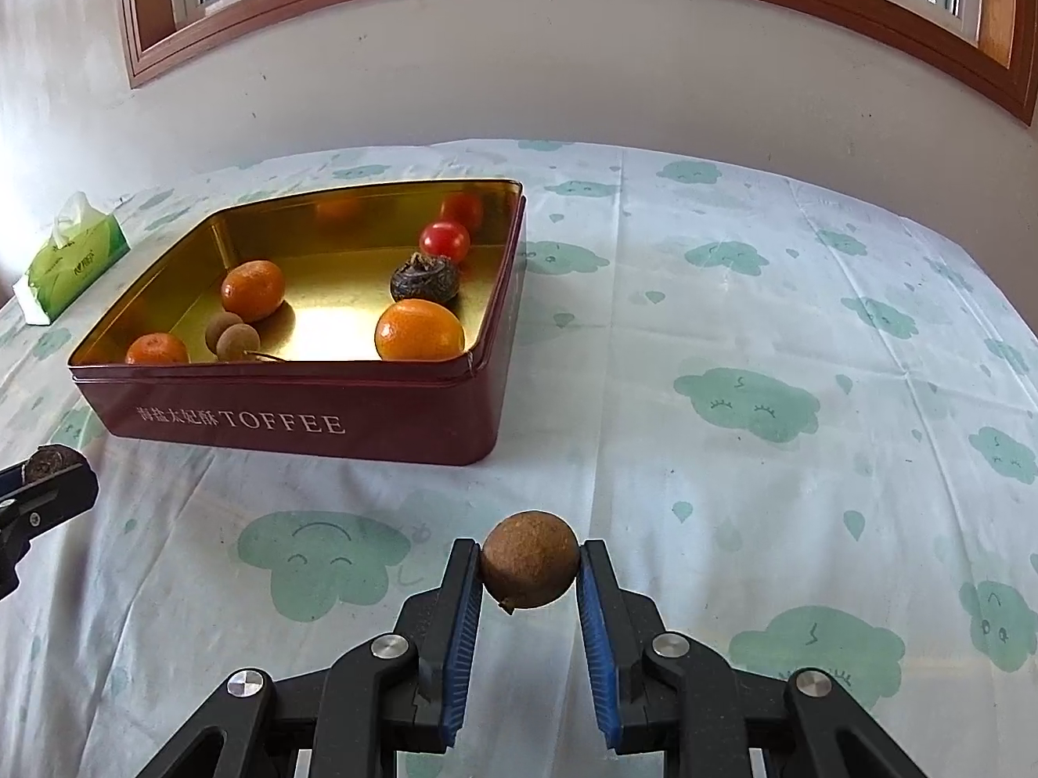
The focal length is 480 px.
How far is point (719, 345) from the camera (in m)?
0.234
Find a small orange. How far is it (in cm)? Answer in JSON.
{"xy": [415, 329], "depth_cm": 19.8}
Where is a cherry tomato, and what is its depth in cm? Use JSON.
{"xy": [441, 238], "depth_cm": 26.6}
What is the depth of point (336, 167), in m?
0.456
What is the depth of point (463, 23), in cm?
45.5
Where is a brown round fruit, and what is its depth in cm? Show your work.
Pixel: (528, 563)
Endpoints: (518, 513), (540, 605)
Apparent span = √((540 - 518)² + (605 - 513)²) = 95 px
Real span ≈ 2.3 cm
Distance from the camera = focal length × real span / apparent span = 480 × 2.3 / 95 = 11.6 cm
